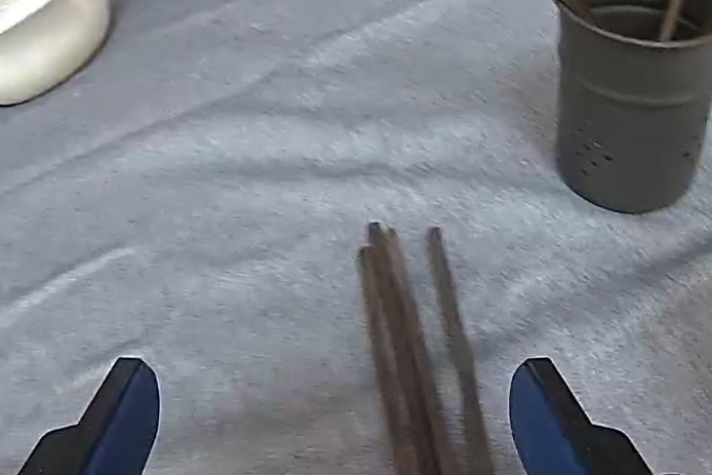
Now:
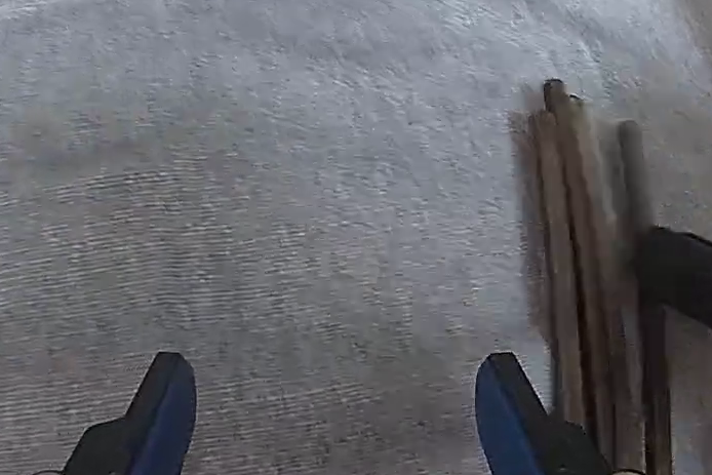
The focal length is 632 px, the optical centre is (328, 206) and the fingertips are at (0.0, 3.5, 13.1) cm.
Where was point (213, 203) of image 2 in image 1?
[180, 361]
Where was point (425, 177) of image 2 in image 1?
[299, 314]
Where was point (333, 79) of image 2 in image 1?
[242, 273]
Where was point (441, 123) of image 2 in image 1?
[310, 278]
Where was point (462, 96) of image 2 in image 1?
[324, 257]
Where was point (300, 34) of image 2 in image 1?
[222, 253]
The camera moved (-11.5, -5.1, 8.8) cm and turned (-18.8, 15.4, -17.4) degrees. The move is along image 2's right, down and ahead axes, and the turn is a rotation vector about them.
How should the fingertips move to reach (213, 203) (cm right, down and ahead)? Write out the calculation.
Match in image 1: (180, 361)
Lens distortion: small
Corrected for the turn = (180, 361) rotated by (18.8, -15.4, 17.4) degrees = (-24, 74)
Disparity in x = -24 - 213 = -237 px
Pixels from centre = -24 - 328 = -352 px
Depth = (focal length * move right - pixels from centre * move ahead) / disparity = (632 * (-11.5) - (-352) * 8.8) / (-237) = (-7268 - (-3097.6)) / (-237) = -4170.4 / (-237) = 17.6 cm
Right of the camera = (x - centre x) * depth / focal length = (213 - 328) * 17.6 / 632 = -3.2 cm
Down from the camera = (y - centre y) * depth / focal length = (203 - 206) * 17.6 / 632 = -0.1 cm
From the fingertips = (right, down, depth) - fingertips = (-3.2, -0.1, 17.6) - (0.0, 3.5, 13.1) = (-3.2, -3.6, 4.5) cm
Is that point where the fingertips would close? no
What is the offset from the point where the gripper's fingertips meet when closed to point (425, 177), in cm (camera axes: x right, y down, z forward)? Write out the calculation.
Match in image 1: (299, 314)
Lens distortion: small
Corrected for the turn = (299, 314) rotated by (18.8, -15.4, 17.4) degrees = (123, 65)
Disparity in x = 123 - 425 = -302 px
Pixels from centre = 123 - 328 = -205 px
Depth = (focal length * move right - pixels from centre * move ahead) / disparity = (632 * (-11.5) - (-205) * 8.8) / (-302) = (-7268 - (-1804)) / (-302) = -5464 / (-302) = 18.1 cm
Right of the camera = (x - centre x) * depth / focal length = (425 - 328) * 18.1 / 632 = 2.8 cm
Down from the camera = (y - centre y) * depth / focal length = (177 - 206) * 18.1 / 632 = -0.8 cm
From the fingertips = (right, down, depth) - fingertips = (2.8, -0.8, 18.1) - (0.0, 3.5, 13.1) = (2.8, -4.3, 5.0) cm
Is that point where the fingertips would close? no
